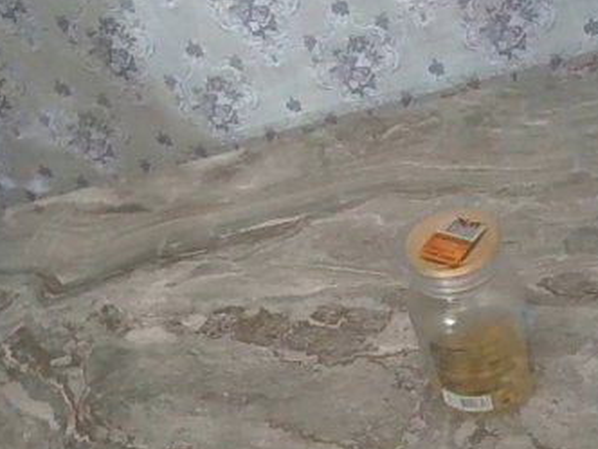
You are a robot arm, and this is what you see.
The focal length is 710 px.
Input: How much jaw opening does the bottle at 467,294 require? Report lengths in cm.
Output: 4.7 cm
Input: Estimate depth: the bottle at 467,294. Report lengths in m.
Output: 0.277 m
